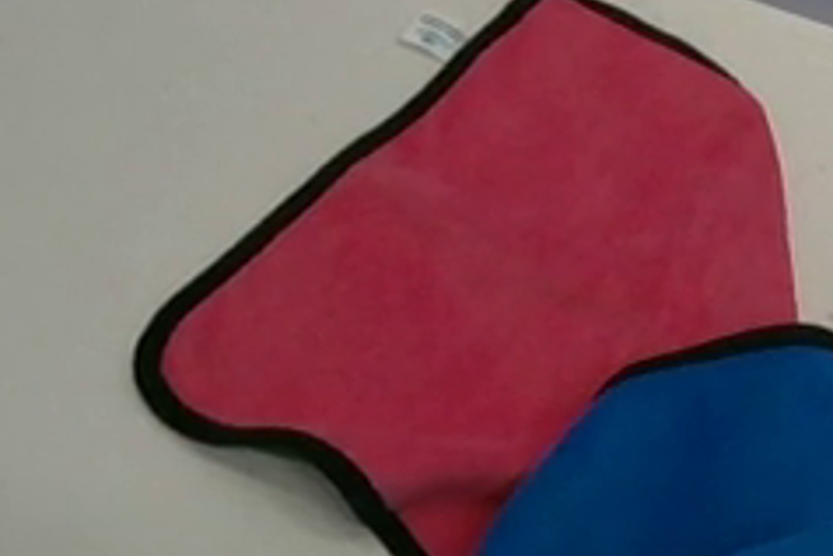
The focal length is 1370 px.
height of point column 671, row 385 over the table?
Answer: Its height is 37 mm.
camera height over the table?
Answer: The camera is at 433 mm.
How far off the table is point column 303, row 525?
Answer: Its height is 0 mm.
